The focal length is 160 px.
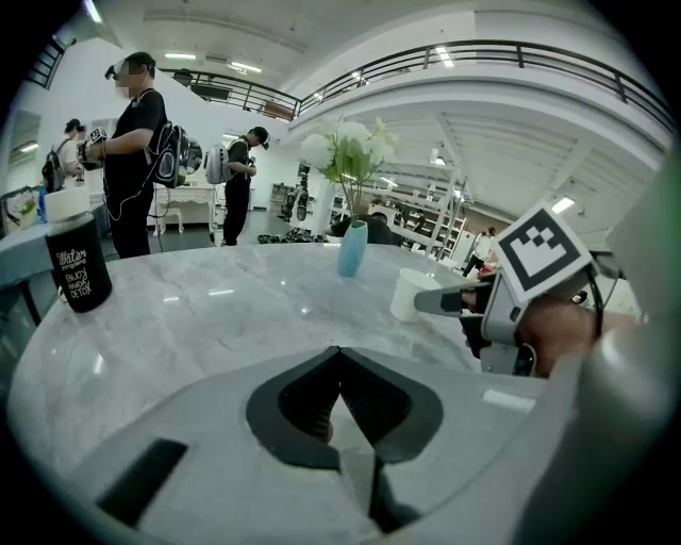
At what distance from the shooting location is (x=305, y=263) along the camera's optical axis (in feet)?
1.241

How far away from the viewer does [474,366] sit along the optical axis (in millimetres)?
181

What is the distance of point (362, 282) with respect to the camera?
0.359 m

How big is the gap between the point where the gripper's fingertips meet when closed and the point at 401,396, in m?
0.058

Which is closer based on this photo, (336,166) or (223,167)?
(336,166)

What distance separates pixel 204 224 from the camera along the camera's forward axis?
2296 millimetres

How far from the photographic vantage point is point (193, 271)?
0.749 ft

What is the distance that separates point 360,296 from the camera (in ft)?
0.993

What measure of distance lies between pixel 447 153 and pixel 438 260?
253.9 centimetres

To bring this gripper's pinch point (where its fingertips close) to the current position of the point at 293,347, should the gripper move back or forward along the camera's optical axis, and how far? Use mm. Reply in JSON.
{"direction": "forward", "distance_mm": 57}

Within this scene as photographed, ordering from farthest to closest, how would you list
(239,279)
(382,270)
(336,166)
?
1. (382,270)
2. (239,279)
3. (336,166)

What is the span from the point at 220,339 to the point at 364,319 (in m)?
0.196

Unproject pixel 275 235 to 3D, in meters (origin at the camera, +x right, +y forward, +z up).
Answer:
(-1.018, 2.361, 0.499)

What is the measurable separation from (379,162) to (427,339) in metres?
0.290

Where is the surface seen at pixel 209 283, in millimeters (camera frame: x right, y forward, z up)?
(-214, 218, -26)

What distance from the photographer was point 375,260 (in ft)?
1.742

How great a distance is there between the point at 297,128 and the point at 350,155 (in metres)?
4.823

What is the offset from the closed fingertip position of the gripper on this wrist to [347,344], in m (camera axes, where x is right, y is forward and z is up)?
(0.000, 0.081, -0.043)

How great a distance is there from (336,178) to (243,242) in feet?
8.502

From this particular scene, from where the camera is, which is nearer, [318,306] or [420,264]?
[318,306]

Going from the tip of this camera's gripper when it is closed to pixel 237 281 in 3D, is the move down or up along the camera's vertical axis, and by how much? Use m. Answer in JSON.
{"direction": "up", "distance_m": 0.030}

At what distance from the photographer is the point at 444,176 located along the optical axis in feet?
5.432

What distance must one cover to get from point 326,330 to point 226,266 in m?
0.233

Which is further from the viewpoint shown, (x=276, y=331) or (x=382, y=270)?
(x=382, y=270)

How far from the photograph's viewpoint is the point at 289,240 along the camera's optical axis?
94.96 inches

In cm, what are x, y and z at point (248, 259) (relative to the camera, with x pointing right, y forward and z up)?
(-20.2, 32.4, 1.9)

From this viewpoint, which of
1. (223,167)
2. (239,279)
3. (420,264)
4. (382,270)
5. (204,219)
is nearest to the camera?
(239,279)
